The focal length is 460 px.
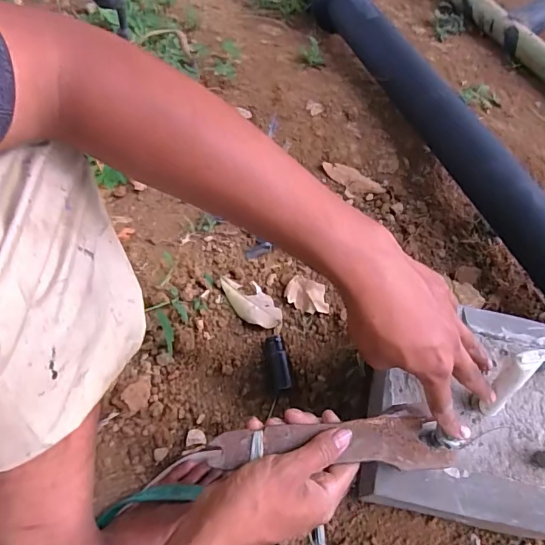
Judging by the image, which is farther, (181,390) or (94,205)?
(181,390)

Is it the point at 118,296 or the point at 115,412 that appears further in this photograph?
the point at 115,412

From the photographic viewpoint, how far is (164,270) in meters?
0.672

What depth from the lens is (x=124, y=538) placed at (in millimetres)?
434

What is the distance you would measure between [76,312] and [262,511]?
0.194 metres

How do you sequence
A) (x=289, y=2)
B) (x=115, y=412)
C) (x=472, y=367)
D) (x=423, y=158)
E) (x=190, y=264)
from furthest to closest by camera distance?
(x=289, y=2), (x=423, y=158), (x=190, y=264), (x=115, y=412), (x=472, y=367)

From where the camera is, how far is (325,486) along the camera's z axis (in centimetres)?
36.0

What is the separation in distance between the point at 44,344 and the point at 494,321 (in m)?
0.422

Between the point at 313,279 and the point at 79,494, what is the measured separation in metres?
0.392

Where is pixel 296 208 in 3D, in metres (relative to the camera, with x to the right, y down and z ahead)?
(0.016, -0.040, 0.289)

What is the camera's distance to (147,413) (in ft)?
1.844

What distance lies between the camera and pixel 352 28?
890 mm

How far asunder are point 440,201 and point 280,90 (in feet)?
1.238

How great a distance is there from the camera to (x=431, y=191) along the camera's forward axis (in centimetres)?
75.5

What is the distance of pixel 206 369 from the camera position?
59.8cm

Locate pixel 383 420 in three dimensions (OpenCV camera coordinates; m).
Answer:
(0.098, 0.131, 0.392)

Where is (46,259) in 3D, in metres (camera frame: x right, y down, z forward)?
(-0.152, -0.009, 0.330)

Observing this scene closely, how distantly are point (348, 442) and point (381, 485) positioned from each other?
0.238ft

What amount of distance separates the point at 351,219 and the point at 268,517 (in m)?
0.218

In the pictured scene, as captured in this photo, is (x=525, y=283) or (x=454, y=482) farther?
(x=525, y=283)

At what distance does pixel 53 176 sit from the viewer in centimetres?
33.2

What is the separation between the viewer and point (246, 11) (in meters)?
1.041

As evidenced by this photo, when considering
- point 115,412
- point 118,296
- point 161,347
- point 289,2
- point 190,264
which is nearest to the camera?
point 118,296
